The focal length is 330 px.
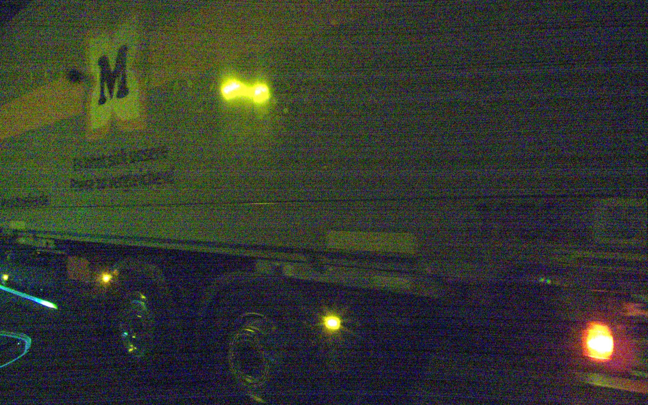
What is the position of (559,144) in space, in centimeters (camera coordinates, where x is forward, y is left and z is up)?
(128, -91, 24)

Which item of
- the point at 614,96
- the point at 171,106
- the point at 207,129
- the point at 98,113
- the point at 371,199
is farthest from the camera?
the point at 98,113

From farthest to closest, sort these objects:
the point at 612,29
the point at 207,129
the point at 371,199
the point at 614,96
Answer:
the point at 207,129
the point at 371,199
the point at 614,96
the point at 612,29

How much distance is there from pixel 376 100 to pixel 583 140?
778 millimetres

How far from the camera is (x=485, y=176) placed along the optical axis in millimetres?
1318

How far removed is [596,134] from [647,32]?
315 mm

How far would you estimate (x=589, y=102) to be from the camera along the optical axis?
110 cm

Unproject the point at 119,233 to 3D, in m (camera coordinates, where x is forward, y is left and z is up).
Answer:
(2.92, 1.81, -0.21)

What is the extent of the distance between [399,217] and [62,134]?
12.3ft

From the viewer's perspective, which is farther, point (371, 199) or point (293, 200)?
point (293, 200)

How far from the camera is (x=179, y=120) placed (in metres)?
2.48

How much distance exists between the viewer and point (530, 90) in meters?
1.23

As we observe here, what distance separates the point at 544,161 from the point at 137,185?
111 inches

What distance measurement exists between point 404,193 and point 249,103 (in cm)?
118

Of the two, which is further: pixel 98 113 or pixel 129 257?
pixel 129 257

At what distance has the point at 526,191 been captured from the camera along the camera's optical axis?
118cm

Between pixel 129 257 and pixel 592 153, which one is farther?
pixel 129 257

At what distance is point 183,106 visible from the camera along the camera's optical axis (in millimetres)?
2469

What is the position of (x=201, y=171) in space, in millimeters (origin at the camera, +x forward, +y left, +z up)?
(2362, 878, 255)

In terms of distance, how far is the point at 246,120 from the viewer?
215cm

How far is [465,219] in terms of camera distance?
1.39m

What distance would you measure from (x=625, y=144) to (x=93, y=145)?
384cm

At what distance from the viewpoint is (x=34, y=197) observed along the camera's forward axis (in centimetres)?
392
